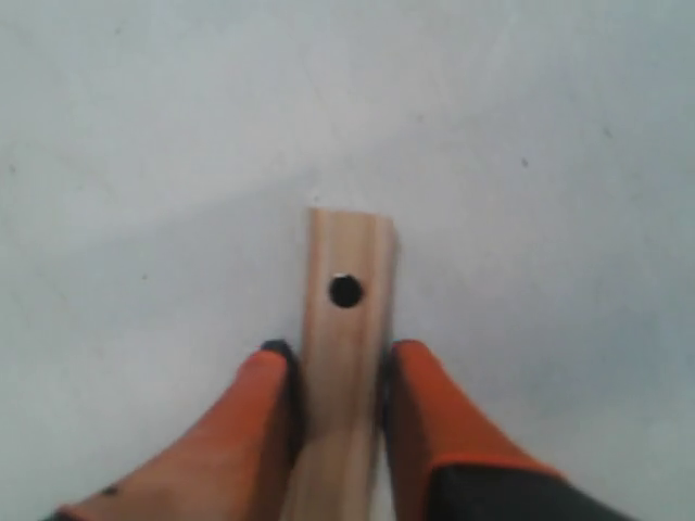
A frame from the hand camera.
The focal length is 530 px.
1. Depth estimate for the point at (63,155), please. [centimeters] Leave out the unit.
12.0
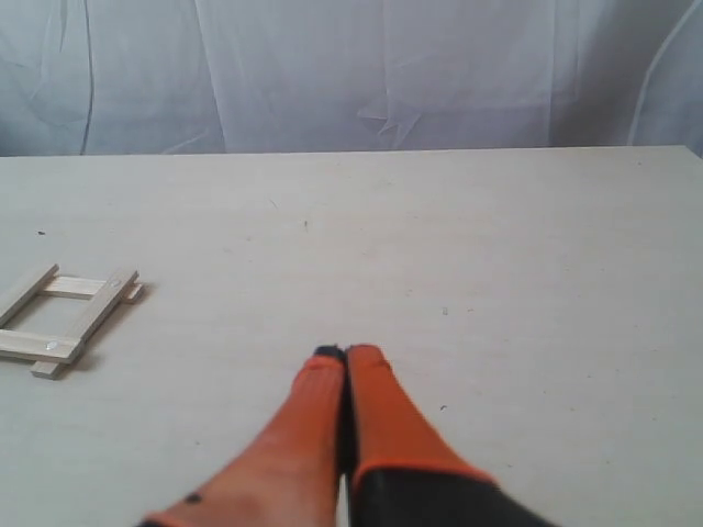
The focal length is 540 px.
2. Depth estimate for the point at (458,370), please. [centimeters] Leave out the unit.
36.7
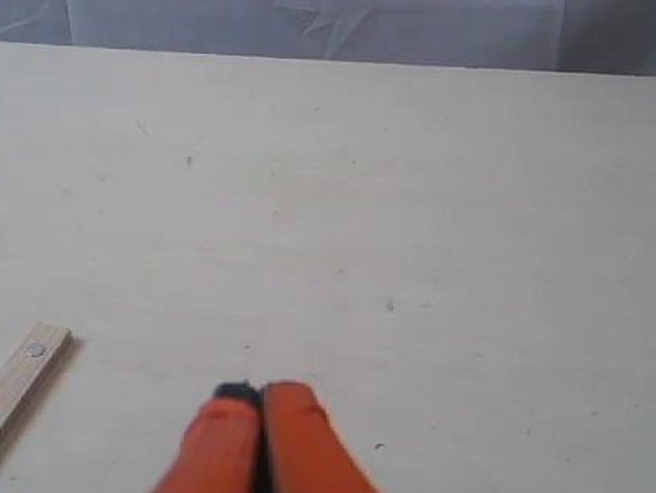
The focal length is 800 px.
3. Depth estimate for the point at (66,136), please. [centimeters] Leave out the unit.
54.7
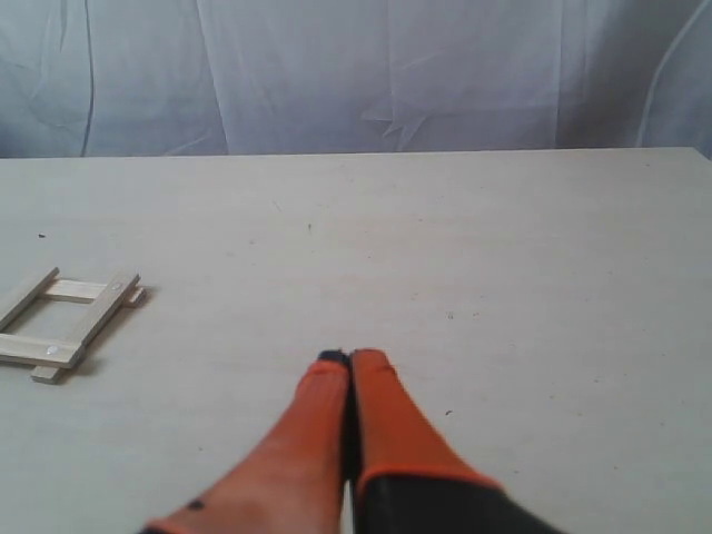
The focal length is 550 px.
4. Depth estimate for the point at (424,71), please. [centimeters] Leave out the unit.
71.8
